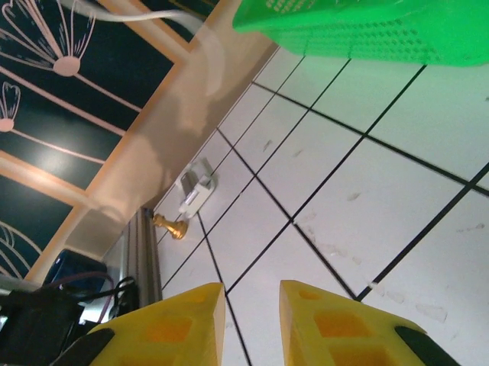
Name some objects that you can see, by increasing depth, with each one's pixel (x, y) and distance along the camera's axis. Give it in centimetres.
green plastic basket: [445, 32]; 18.5 cm
gold chess piece: [178, 229]; 42.8 cm

